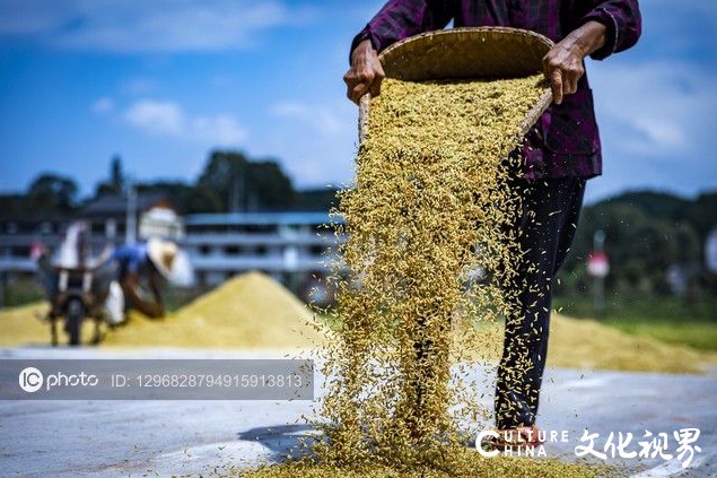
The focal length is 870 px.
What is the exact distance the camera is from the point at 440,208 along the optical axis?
268cm

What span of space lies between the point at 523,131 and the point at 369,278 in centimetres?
70

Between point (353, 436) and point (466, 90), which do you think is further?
point (466, 90)

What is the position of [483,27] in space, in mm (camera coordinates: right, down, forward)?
(454, -765, 3150)

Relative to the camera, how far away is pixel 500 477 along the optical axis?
2.57 m

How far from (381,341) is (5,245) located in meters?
74.5

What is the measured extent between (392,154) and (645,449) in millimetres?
1537

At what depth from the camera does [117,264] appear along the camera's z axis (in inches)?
427

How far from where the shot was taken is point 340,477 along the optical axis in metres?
2.51

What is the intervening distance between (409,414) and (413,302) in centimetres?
35

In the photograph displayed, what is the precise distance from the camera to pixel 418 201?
2.68 meters

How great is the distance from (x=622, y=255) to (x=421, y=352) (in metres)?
66.4

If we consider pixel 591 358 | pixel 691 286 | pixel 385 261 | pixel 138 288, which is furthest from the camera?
pixel 691 286

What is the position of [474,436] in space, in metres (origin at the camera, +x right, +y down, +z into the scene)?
(0.45, 0.76, 3.35)

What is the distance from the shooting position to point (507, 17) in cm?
331

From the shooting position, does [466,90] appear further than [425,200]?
Yes

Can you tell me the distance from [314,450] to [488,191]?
0.98m

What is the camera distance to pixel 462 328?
2.67 m

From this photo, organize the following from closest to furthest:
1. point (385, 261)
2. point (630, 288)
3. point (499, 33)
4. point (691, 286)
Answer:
point (385, 261)
point (499, 33)
point (691, 286)
point (630, 288)

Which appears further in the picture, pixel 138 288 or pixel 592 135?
pixel 138 288

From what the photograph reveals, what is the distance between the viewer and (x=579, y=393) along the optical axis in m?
5.18

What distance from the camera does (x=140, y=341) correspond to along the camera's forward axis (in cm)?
1035

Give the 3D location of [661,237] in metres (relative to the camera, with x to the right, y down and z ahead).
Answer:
(23.94, -0.09, 68.73)
